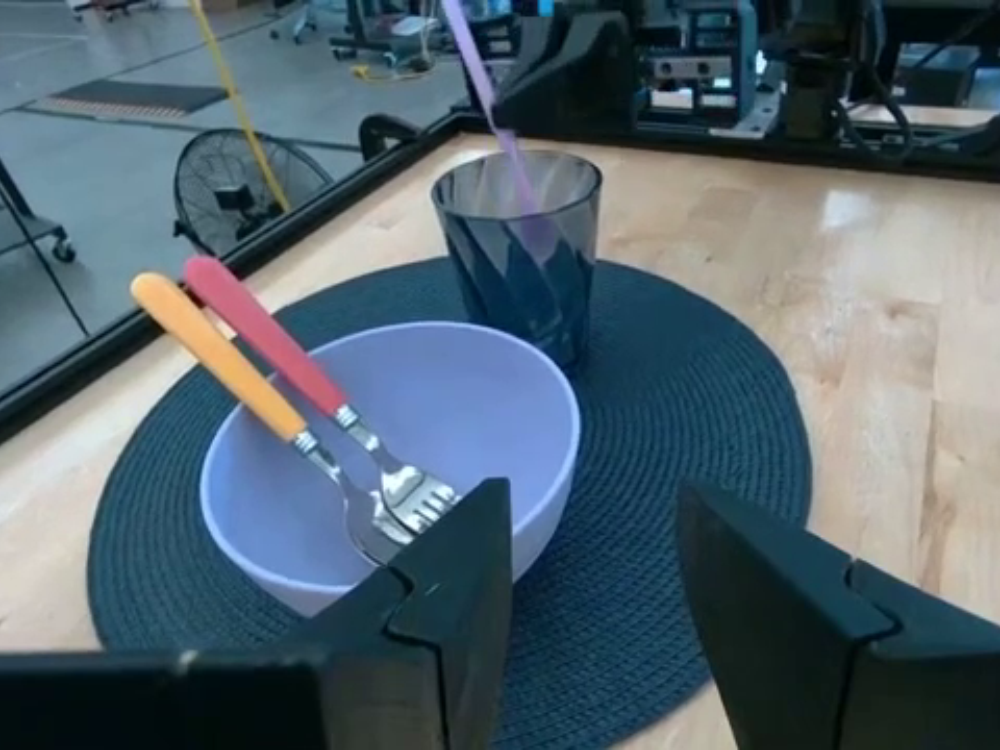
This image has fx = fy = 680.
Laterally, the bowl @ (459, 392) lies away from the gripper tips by 1.7 inches left.
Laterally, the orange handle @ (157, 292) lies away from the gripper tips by 6.4 inches left.
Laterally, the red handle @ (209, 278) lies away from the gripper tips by 5.9 inches left.
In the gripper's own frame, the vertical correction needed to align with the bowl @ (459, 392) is 2.3 inches down.
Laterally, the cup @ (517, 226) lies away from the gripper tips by 0.6 inches left.
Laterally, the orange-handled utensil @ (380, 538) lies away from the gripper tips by 2.7 inches left.
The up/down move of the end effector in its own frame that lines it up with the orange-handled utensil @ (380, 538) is 3.8 inches down.
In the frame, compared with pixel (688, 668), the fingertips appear higher.
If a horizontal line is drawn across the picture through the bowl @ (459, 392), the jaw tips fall below it.
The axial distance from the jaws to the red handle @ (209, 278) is 7.6 inches.
